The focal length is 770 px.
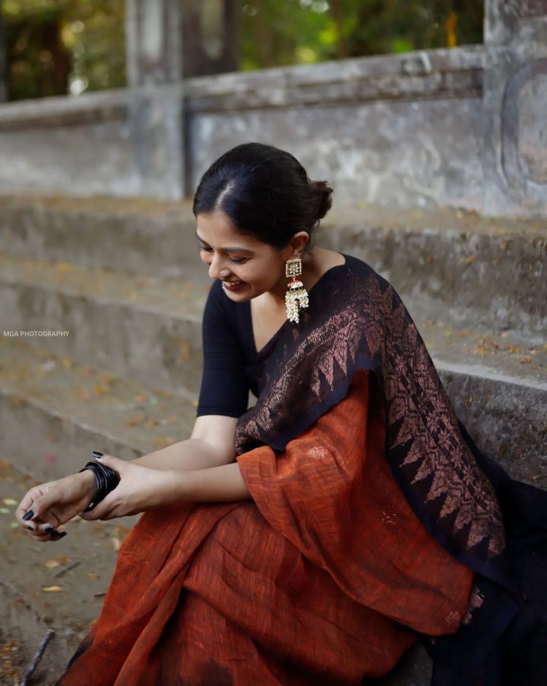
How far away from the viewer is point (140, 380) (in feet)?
13.1

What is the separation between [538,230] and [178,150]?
9.28ft

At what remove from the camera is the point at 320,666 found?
1890 mm

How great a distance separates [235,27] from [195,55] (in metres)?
0.47

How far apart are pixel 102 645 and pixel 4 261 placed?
4.17 m

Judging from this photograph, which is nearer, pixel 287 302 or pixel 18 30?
pixel 287 302

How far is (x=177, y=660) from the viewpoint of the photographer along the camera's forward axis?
72.9 inches

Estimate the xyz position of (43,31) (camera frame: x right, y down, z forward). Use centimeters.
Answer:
(-302, -408, 1018)

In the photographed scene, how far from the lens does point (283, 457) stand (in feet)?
6.45

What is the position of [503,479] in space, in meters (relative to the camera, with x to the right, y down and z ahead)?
(0.67, 0.39, 2.24)

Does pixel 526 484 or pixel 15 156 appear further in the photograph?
pixel 15 156

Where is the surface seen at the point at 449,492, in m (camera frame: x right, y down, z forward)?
(0.46, 0.39, 2.02)

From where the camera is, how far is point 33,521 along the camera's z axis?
6.39 ft

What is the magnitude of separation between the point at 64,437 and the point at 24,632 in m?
1.10

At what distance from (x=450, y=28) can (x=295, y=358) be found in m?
4.03

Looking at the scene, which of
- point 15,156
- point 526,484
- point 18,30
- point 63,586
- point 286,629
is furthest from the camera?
point 18,30

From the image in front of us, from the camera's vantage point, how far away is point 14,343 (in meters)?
4.83

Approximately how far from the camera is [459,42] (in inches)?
200

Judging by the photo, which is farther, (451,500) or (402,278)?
(402,278)

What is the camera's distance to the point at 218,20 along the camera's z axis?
5.55 m

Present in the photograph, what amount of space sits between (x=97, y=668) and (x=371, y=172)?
297 cm

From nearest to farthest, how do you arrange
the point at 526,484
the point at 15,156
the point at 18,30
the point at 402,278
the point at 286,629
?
the point at 286,629, the point at 526,484, the point at 402,278, the point at 15,156, the point at 18,30

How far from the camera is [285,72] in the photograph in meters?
4.39
